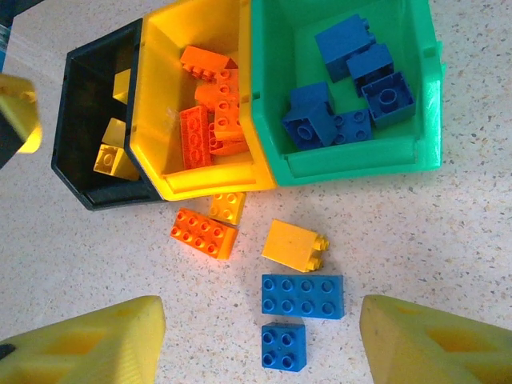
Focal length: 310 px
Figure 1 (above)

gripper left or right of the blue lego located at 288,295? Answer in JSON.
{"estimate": "left"}

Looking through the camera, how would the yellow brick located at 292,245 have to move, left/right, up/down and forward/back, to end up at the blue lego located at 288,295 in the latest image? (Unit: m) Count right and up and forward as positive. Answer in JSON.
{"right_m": -0.002, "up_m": -0.040, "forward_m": 0.004}

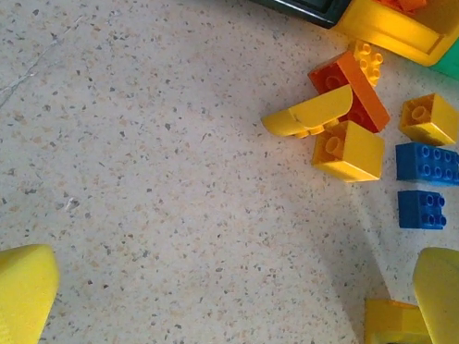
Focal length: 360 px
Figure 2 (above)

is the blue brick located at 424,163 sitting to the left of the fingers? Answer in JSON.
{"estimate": false}

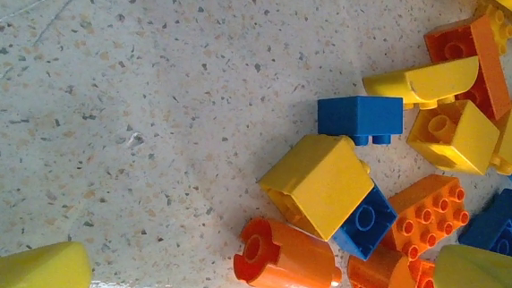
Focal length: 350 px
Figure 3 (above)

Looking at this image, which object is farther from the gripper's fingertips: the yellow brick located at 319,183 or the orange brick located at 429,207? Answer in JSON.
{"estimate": "orange brick"}

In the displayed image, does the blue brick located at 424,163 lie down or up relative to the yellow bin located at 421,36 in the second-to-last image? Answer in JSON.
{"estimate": "down"}

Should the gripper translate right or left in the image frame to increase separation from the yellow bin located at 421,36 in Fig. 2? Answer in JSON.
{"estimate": "left"}

